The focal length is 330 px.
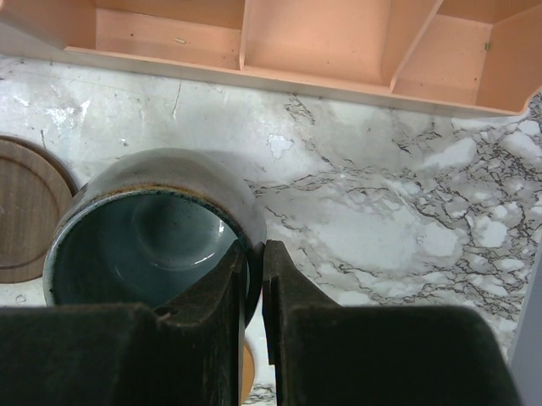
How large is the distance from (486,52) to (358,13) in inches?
4.04

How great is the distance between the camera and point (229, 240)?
18.4 cm

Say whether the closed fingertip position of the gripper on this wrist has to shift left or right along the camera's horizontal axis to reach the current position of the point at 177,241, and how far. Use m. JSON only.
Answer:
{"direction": "left", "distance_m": 0.045}

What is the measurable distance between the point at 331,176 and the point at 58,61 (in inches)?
6.91

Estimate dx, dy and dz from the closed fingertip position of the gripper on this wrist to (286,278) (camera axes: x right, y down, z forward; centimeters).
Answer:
(1.1, 0.3, -5.3)

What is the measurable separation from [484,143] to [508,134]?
19mm

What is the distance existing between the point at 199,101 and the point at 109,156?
6.4 centimetres

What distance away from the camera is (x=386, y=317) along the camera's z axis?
3.4 cm

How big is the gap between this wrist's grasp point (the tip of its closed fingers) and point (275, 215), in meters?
0.076

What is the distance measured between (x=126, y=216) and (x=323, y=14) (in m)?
0.149

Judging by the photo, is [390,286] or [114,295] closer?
[114,295]

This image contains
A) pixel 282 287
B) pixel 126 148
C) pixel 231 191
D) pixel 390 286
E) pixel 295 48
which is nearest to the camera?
pixel 282 287

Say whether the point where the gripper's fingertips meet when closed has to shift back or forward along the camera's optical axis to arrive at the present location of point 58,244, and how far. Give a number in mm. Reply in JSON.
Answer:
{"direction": "back", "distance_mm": 34}

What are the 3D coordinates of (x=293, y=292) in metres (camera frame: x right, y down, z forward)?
(0.005, 0.023, 0.086)

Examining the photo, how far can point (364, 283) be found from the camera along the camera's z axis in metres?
0.244

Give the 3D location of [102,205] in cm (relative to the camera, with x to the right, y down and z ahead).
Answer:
(-5.9, 0.0, 11.6)

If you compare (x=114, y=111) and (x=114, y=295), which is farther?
(x=114, y=111)

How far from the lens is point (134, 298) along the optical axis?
0.530ft

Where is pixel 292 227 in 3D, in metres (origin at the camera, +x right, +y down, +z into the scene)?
(0.014, 0.015, 0.227)

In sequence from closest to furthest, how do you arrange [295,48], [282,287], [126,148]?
[282,287] < [295,48] < [126,148]

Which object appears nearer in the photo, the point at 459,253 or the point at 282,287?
the point at 282,287

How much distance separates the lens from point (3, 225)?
196 mm

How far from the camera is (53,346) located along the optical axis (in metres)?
0.032

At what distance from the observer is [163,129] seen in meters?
0.204

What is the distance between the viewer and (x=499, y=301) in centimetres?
26.3

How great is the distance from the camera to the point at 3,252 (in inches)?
7.85

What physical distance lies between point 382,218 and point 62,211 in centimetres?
20.7
